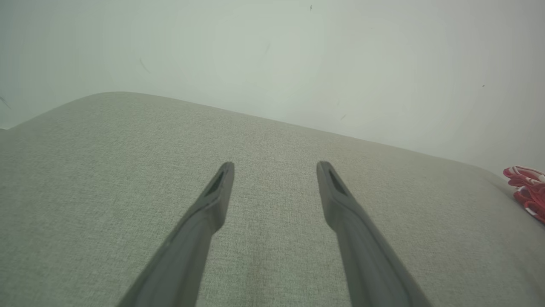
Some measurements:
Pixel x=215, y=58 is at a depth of 54.5 cm.
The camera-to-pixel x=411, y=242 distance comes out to 23.6 cm.
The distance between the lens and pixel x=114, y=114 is 33.1 cm.
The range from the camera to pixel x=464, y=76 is 58.1 cm.
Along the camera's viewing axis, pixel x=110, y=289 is 14.2 cm out.
